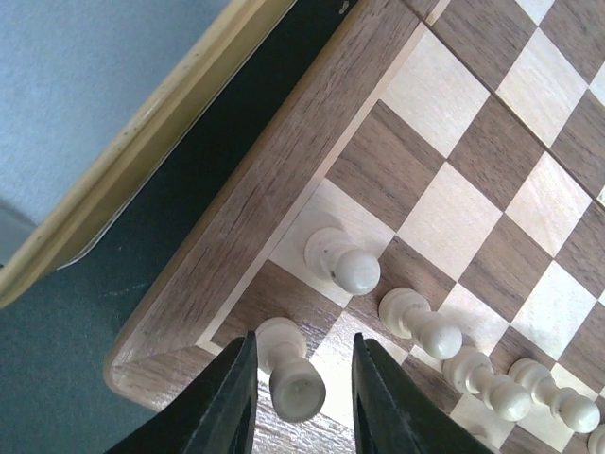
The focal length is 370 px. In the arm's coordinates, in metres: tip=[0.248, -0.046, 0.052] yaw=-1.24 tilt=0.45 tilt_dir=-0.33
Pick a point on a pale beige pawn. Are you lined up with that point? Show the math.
Pale beige pawn: pixel (297, 387)
Spot straight below the gripper: (306, 358)
Error right in the image ~ -0.005 m
Error up in the image ~ -0.002 m
Image right, in the arm's axes = (cos(yaw), sin(yaw)) = (cos(-1.24), sin(-1.24)) = (0.325, -0.946)
Image up, in the arm's axes = (-sin(yaw), cos(yaw)) = (0.946, 0.325)
Move = error right * image right + error up * image up = -0.005 * (0.325, -0.946) + (-0.002) * (0.946, 0.325) = (-0.004, 0.004) m
Goal = tip + move = (0.248, -0.046) + (-0.004, 0.004) = (0.244, -0.042) m
Distance to move = sqrt((-0.004)**2 + 0.004**2) = 0.006 m
Lined up (within 0.02 m)? 0.006 < 0.02, so yes
